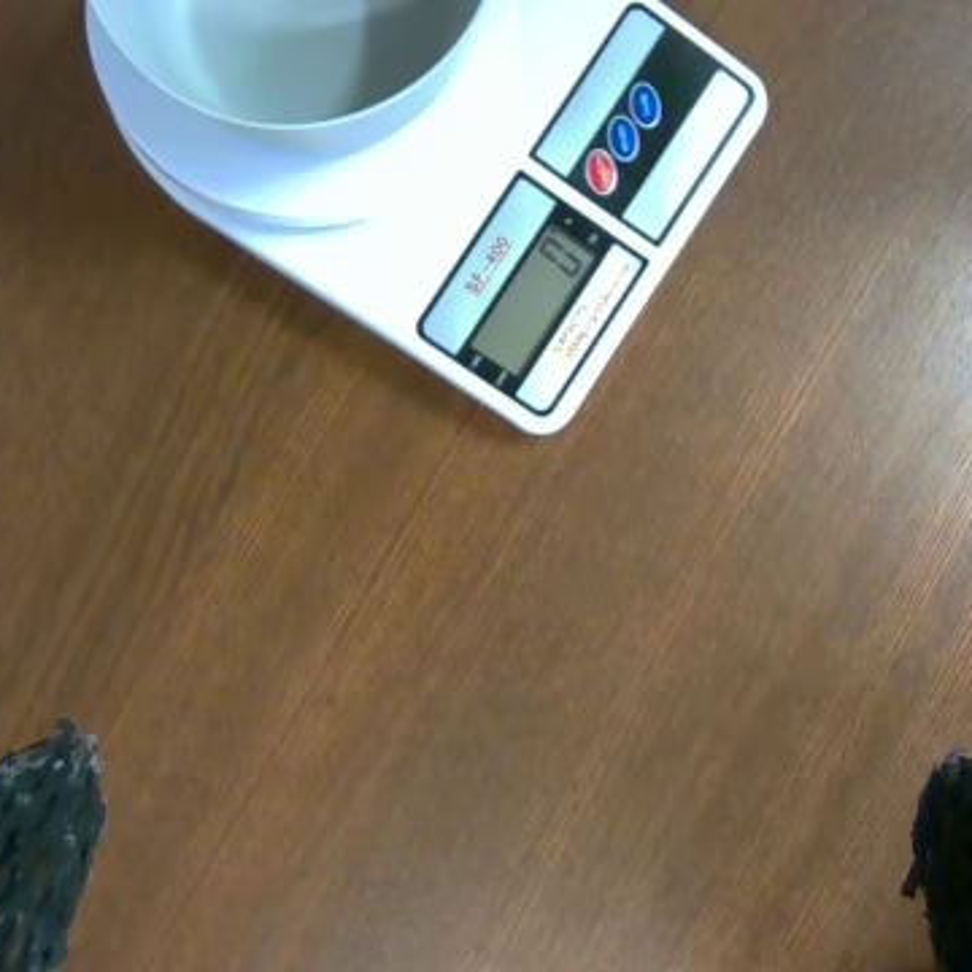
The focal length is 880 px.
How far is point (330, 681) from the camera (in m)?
0.318
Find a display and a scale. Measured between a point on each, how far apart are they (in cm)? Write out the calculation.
Display: at (549, 279), depth ≈ 30.7 cm
Scale: at (487, 233), depth ≈ 30.4 cm
Gap across the image ≈ 2.6 cm
Depth gap = 30.7 − 30.4 = 0.3 cm
Total distance = √(gap across the image² + depth gap²) = √(2.6² + 0.3²) = 2.6 cm
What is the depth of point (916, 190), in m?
0.330
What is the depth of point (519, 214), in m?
0.305
